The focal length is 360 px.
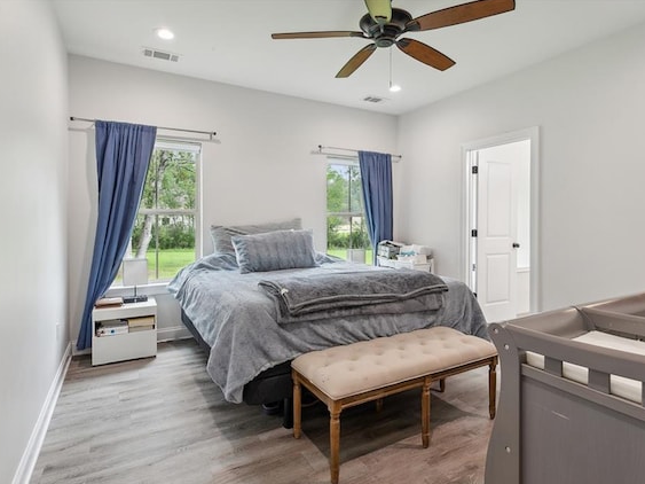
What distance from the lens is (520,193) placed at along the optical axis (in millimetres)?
5091

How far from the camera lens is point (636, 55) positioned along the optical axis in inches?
114

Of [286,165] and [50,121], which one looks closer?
[50,121]

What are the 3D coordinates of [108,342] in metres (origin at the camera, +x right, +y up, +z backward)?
(-1.83, -0.86, -3.03)

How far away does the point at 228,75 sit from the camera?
3.70 meters

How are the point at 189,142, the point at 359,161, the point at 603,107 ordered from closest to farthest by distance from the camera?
the point at 603,107 < the point at 189,142 < the point at 359,161

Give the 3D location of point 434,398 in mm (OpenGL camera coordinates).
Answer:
(768, -1073, -2503)

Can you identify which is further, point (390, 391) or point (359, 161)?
point (359, 161)

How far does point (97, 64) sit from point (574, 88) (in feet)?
14.2

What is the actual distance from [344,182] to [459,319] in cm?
275

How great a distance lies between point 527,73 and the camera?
3606 mm

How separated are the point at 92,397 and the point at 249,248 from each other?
1.63 metres

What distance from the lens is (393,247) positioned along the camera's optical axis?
4.83 m

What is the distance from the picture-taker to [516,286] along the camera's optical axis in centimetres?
472

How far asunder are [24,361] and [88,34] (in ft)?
8.53

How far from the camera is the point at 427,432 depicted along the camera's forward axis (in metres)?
1.93

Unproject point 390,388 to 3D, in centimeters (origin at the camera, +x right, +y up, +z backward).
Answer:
(34, -73, -182)

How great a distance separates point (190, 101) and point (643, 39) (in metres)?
3.95

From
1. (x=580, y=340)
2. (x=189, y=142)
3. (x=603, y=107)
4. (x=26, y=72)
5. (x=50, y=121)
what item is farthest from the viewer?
(x=189, y=142)

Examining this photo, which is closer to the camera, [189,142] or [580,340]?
[580,340]

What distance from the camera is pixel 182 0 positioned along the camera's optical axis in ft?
8.06

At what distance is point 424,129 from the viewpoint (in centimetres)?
481

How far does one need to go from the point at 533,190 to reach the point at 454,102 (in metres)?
1.50
